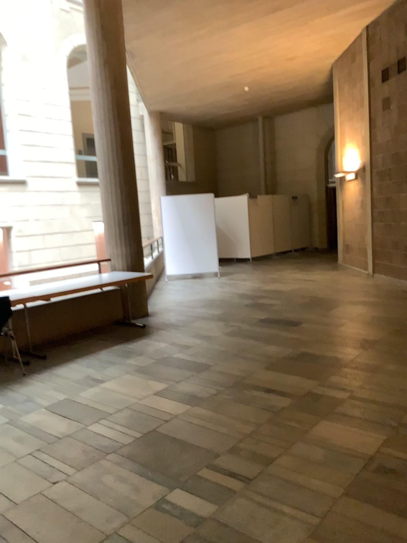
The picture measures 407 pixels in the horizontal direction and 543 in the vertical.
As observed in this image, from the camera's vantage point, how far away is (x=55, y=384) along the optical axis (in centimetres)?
413

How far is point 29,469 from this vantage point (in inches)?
108

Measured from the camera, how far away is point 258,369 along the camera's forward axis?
421 cm

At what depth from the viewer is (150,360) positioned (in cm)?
468

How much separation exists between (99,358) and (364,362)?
267 centimetres

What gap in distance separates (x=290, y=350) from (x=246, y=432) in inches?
71.1

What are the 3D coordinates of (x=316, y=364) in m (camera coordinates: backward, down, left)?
(-4.20, 0.88, -1.03)

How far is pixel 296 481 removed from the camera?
2426 mm

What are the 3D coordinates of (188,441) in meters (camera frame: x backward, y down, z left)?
(-2.94, 1.11, 0.10)

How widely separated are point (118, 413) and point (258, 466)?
4.16ft

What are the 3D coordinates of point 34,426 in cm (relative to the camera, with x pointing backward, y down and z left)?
(-331, 114, 124)

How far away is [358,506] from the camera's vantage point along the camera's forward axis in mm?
2201

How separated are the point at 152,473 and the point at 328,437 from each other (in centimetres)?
112

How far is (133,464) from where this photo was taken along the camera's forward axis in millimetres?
2705

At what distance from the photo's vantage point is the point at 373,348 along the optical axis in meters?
4.52

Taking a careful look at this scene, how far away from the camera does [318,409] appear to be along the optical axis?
328cm
